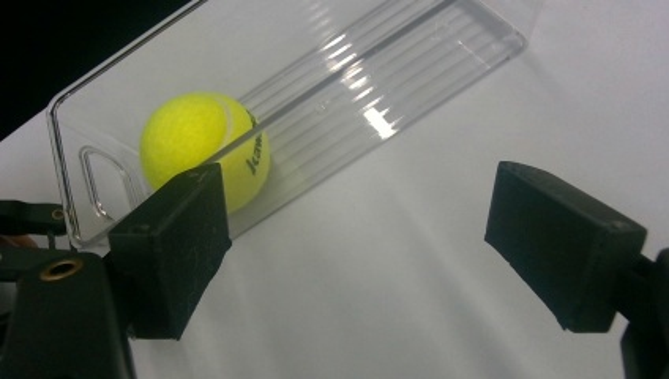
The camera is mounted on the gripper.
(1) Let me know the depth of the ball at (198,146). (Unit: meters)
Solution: 0.162
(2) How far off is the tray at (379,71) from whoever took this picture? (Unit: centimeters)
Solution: 22.7
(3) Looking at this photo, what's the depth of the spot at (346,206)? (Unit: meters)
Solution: 0.201
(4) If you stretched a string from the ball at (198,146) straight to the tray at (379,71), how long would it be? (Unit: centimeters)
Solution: 12.8
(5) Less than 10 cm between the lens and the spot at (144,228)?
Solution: Yes.
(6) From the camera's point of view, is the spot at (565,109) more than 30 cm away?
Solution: No.
